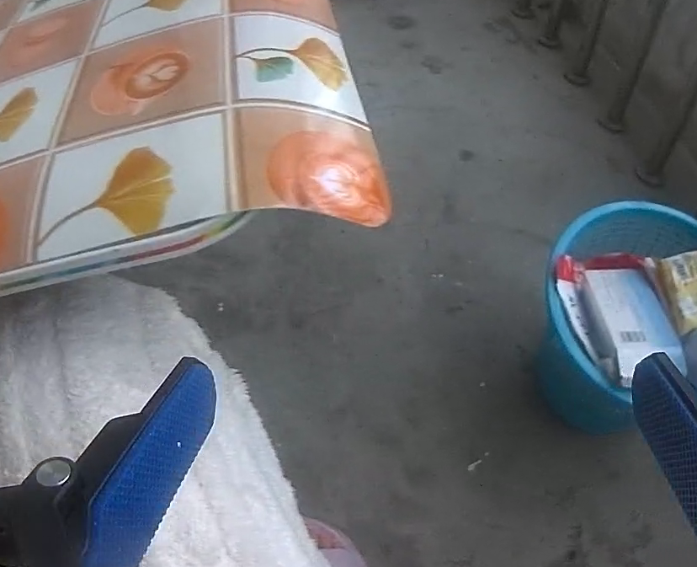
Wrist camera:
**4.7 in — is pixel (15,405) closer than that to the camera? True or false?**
false

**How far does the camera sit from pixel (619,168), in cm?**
approx. 79.7 cm

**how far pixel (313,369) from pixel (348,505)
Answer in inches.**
approx. 6.9 in

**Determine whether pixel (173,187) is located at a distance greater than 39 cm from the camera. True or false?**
false

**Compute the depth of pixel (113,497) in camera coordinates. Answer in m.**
approx. 0.072 m

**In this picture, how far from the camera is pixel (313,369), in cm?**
approx. 64.7 cm

